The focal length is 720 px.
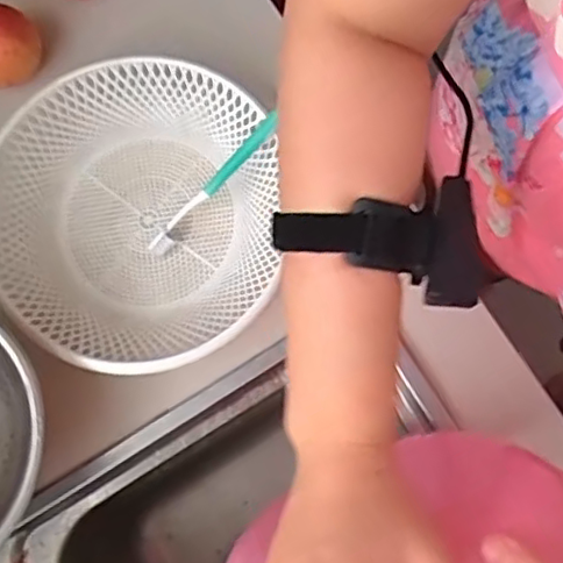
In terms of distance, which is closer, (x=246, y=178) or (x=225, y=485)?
(x=246, y=178)

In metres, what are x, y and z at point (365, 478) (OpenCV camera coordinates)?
(0.042, 0.098, 0.358)

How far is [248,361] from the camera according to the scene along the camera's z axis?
602mm

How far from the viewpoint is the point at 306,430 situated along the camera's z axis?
1.211 ft

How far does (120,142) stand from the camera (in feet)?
2.121

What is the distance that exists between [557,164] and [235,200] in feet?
0.887

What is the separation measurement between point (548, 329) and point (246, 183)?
0.934 metres

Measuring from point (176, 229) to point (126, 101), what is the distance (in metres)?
0.126

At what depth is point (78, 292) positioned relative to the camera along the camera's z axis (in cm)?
61.3

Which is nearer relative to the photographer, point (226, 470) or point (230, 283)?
point (230, 283)

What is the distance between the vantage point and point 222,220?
622 mm

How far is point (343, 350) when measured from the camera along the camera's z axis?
14.31 inches

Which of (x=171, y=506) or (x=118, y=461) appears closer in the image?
(x=118, y=461)

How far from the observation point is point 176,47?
0.708 meters

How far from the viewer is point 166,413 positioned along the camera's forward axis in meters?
0.597

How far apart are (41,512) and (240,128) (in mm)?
357

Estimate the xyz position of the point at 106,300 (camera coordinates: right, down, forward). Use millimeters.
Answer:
(-150, 16, 615)

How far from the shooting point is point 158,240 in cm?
61.2

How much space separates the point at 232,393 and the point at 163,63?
0.287m

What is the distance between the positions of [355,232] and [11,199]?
37.3 centimetres

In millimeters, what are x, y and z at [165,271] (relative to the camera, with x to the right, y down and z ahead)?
(-100, -9, 621)
